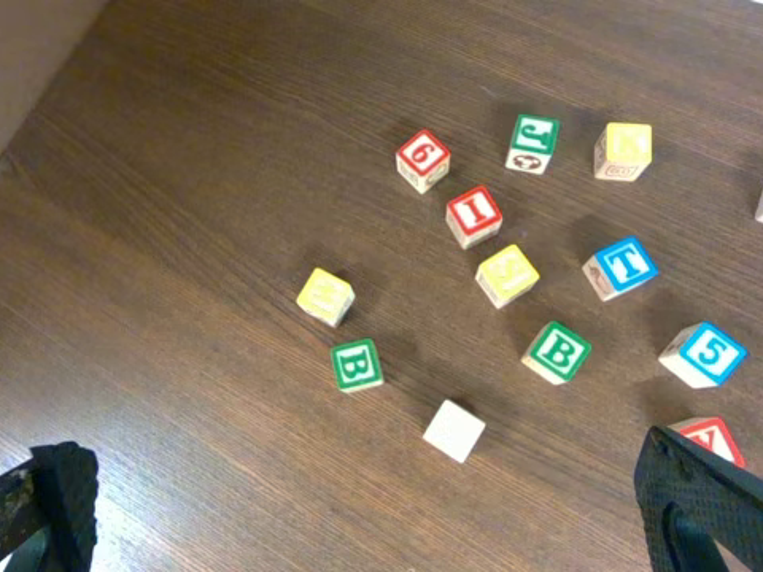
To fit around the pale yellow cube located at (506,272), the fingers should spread 37 millimetres.
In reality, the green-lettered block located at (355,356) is 30 millimetres wide.
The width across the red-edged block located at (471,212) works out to 37 millimetres.
